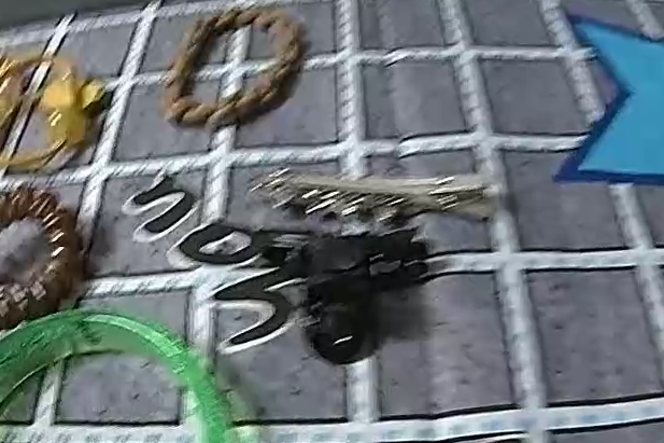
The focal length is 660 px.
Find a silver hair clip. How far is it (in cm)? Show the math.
Pixel: (320, 196)
Edges: (256, 193), (494, 202)
Apparent size = sqrt((494 - 256)^2 + (202 - 193)^2) = 238 px
True size ≈ 6.6 cm
Depth = focal length * true size / apparent size = 660 * 6.6 / 238 = 18.3 cm
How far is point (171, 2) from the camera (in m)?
0.247
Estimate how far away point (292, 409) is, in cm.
15.0
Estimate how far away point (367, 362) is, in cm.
15.5
